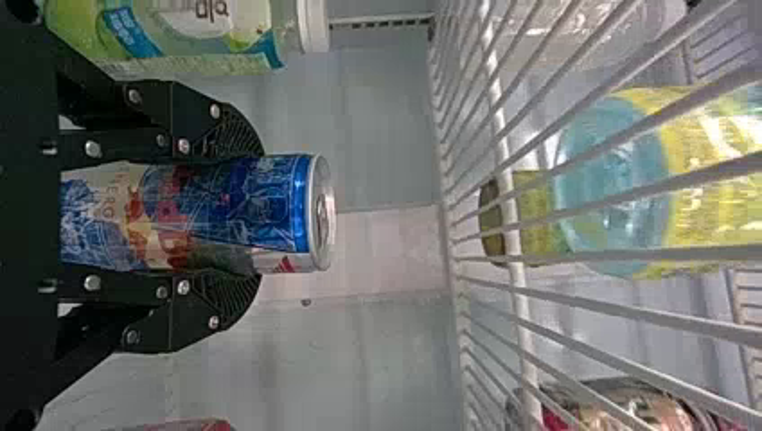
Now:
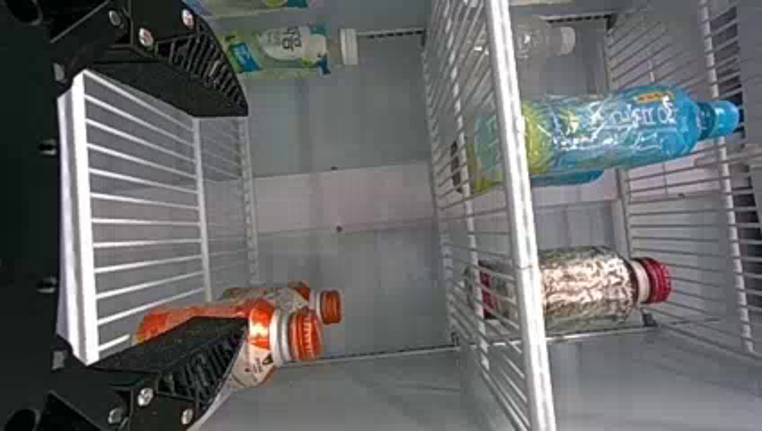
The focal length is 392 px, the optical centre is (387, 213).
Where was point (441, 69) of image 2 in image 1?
[462, 63]
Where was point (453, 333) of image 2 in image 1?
out of view
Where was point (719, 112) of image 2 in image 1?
out of view
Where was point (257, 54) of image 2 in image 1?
[152, 27]
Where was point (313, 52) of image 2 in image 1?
[249, 26]
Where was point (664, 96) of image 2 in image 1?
out of view
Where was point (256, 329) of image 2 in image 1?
out of view
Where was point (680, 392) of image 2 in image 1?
out of view
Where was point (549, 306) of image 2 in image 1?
out of view
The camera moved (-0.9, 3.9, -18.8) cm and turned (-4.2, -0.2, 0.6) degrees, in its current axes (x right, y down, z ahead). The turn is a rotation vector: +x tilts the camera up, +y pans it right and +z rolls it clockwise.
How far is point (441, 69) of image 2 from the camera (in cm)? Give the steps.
In image 1: (462, 63)
Lens distortion: small
Corrected for the turn = (462, 63) rotated by (4.2, 0.2, -0.6) degrees = (464, 28)
Shift in y = 28 - 69 = -41 px
Pixels from centre = 28 - 213 = -185 px
Depth = (focal length * move down - pixels from centre * move ahead) / shift = (392 * 3.9 - (-185) * (-18.8)) / (-41) = (1528.8 - 3478) / (-41) = -1949.2 / (-41) = 47.5 cm
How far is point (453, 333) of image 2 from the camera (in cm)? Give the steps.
In image 1: out of view, so can't triangulate
Estimated depth ≈ 55.8 cm
